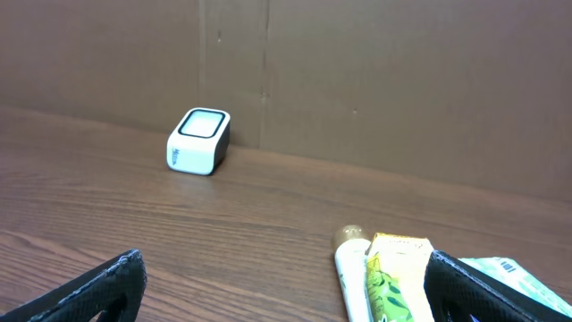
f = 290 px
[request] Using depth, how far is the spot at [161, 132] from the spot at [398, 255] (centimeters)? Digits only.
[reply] 60.4
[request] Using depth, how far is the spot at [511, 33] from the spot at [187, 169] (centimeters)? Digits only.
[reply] 59.8
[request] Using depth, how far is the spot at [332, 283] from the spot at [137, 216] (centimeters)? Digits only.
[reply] 27.5
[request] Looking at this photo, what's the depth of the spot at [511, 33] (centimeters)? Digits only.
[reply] 47.5
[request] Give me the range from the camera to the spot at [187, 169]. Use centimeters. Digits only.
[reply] 52.2
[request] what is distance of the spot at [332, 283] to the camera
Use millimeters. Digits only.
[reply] 327
